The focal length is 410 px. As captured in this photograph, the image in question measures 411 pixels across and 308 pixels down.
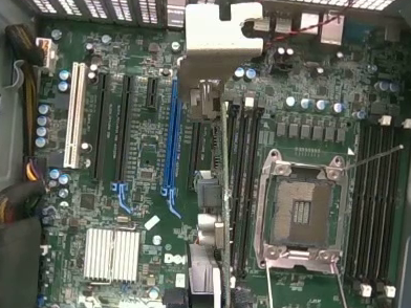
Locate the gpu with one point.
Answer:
[219, 232]

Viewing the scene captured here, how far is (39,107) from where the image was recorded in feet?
1.105

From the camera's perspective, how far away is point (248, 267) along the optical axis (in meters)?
0.351

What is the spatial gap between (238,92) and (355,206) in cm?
14.2

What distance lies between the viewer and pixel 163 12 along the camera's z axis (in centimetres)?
31.4

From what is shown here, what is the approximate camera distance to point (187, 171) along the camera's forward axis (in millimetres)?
349

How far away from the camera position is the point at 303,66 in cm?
36.0

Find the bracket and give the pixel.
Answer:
(215, 47)

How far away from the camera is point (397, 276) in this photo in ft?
1.179

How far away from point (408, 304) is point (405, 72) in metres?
0.198

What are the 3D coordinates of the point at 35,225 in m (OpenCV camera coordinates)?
(-0.130, 0.055, 0.308)

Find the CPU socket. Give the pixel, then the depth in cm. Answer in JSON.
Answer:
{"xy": [304, 205], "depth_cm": 35.6}

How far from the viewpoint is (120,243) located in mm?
339

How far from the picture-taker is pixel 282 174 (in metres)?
0.354

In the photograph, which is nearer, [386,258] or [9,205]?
[9,205]

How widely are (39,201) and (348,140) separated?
10.28 inches

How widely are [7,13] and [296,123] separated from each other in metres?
0.238

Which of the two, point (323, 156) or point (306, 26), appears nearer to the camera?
point (306, 26)

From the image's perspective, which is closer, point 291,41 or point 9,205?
point 9,205

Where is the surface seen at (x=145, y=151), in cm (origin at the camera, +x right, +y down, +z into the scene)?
(-5.1, -0.2, 34.7)
